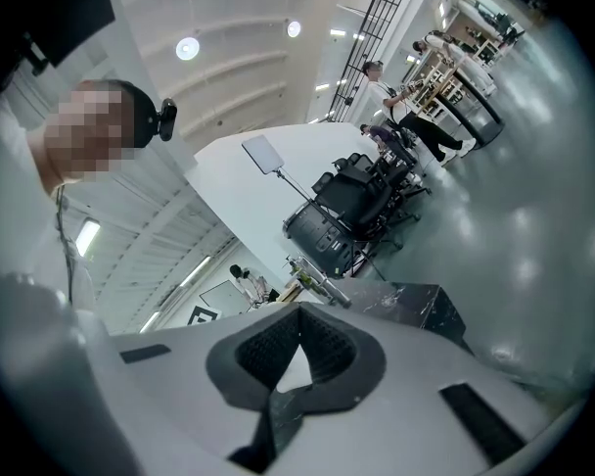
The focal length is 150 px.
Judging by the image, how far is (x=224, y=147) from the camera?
8.268 feet

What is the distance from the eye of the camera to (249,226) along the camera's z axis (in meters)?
1.61

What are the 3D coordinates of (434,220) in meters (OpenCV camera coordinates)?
(1.205, -0.136, 1.012)

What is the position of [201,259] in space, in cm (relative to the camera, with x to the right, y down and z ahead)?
(-282.3, 64.0, 389.4)

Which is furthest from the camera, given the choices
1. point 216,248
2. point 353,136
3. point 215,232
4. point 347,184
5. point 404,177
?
point 216,248

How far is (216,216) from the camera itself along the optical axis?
330.7 centimetres

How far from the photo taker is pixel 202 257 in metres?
3.90

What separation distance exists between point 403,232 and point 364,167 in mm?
1565

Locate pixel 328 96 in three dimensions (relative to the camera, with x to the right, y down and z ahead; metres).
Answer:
(1.627, -7.437, 5.819)

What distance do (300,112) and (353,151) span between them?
18.342 ft

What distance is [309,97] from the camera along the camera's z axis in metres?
5.48

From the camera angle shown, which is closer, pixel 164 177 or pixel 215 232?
pixel 164 177

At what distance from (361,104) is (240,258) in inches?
262.10

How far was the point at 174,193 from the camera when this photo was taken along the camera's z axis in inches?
72.86

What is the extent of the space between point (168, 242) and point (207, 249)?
1429 millimetres

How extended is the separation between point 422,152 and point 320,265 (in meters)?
3.59

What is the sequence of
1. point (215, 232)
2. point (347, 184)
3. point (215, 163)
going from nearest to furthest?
point (347, 184) → point (215, 163) → point (215, 232)

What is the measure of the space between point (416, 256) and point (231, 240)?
453.1 centimetres

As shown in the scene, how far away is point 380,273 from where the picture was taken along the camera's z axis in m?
1.24

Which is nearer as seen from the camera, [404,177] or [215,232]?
[404,177]

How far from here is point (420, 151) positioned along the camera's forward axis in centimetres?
264.9

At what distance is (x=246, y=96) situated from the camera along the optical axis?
163.21 inches
